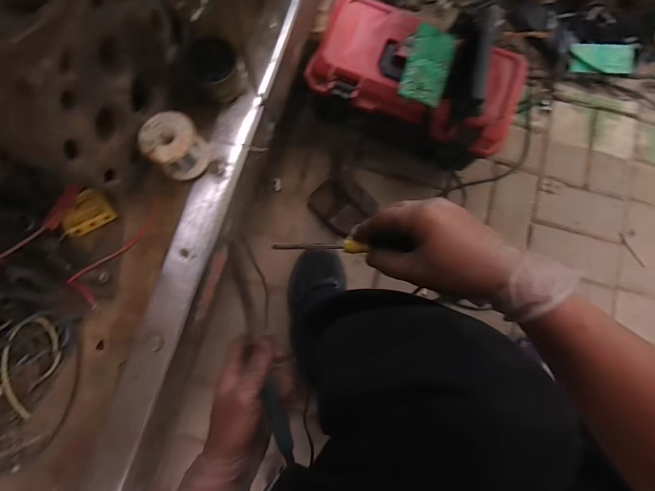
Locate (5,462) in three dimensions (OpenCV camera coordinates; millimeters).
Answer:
(-319, 215, 345)

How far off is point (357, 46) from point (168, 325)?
51.8 centimetres

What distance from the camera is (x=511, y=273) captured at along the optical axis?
250mm

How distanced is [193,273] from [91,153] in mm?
151

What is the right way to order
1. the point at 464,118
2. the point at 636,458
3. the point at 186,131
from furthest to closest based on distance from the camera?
the point at 464,118, the point at 186,131, the point at 636,458

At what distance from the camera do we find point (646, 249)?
736mm

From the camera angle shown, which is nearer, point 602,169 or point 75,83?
point 75,83

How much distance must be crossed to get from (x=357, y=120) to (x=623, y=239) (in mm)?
621

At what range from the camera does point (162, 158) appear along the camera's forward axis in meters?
0.348

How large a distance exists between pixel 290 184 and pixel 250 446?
1.677 ft

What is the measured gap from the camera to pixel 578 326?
239mm

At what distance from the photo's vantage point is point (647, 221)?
0.737 m

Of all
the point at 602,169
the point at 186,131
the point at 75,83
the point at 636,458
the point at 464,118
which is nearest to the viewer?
the point at 636,458

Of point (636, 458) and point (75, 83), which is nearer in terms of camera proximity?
point (636, 458)

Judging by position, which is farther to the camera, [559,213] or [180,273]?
[559,213]

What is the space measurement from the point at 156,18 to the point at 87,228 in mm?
223

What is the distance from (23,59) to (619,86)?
3.359 ft

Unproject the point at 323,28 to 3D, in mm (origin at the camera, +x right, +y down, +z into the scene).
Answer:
(-6, -367, 589)

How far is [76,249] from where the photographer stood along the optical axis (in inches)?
14.73

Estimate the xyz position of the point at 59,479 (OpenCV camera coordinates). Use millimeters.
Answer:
(-267, 233, 347)

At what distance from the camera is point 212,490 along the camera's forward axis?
30.5cm

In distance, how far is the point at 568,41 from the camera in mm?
768

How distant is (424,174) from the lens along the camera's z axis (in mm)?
722
